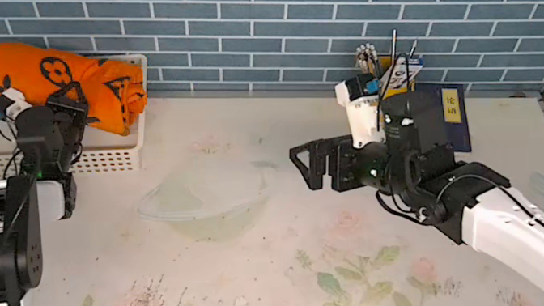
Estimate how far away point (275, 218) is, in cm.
104.7
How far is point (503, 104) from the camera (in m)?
1.23
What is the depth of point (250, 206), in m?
1.06
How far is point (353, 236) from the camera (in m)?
1.03
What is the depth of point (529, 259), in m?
0.55
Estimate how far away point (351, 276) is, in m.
0.97
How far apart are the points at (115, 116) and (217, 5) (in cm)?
28.6
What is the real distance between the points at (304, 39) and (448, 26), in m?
0.28
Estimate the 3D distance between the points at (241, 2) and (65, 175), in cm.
44.7
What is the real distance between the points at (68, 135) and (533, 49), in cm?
91.0
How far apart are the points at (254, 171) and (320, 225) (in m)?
0.17
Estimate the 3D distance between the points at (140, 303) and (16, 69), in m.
0.44
